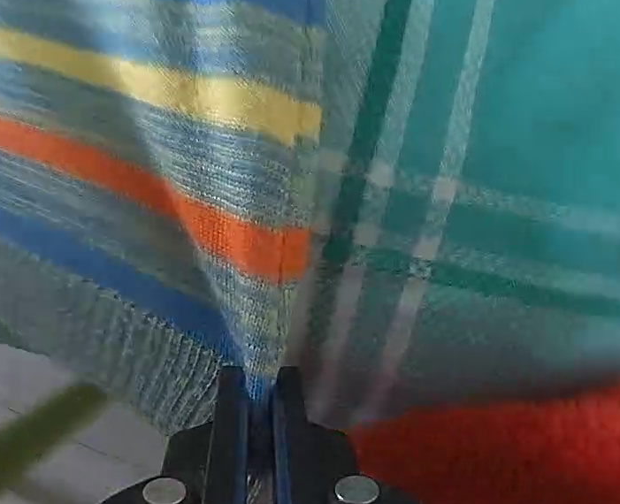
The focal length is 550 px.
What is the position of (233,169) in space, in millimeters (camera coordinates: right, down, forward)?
(-17, -19, 122)

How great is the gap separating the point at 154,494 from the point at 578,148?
0.116 meters

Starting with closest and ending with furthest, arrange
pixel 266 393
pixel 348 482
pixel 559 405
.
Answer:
pixel 348 482 < pixel 266 393 < pixel 559 405

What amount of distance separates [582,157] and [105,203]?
122 mm

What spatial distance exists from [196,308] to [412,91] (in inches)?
3.01

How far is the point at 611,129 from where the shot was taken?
0.381ft

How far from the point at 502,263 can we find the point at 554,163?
0.089ft

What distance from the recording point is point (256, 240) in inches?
4.77

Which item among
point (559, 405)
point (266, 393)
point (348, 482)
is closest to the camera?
point (348, 482)

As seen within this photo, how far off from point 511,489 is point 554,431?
18mm

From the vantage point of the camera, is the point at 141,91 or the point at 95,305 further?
the point at 95,305

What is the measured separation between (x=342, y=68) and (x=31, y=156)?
0.087m

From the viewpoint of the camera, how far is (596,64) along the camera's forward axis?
0.372 feet

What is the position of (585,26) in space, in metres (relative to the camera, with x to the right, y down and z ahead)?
(0.068, -0.054, 0.112)

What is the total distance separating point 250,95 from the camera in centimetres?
11.9

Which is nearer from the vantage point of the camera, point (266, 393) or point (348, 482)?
point (348, 482)

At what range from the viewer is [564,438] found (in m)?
0.120

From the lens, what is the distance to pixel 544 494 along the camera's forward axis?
0.378ft

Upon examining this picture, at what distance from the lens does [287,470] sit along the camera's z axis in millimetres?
80

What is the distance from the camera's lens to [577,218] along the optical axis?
4.75 inches

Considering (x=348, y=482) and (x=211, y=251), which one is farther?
(x=211, y=251)

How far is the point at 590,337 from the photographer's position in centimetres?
12.9

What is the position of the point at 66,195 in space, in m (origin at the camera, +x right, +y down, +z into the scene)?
(-0.066, -0.015, 0.138)
